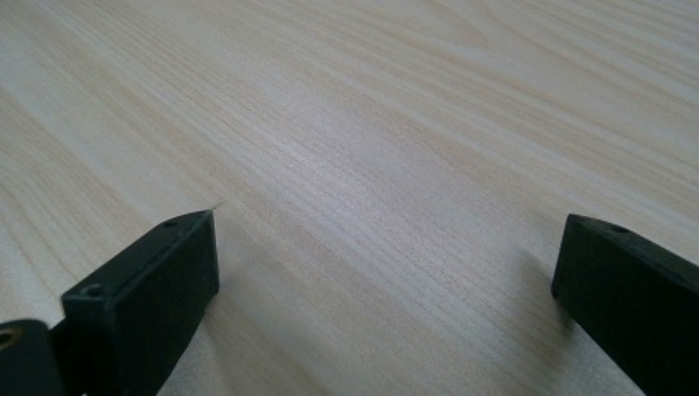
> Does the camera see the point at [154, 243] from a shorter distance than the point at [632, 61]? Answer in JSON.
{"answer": true}
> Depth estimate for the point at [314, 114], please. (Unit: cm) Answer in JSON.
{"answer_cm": 13}
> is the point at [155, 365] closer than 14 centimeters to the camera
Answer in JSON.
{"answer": true}
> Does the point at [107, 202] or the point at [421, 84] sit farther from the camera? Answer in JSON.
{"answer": "point at [421, 84]"}
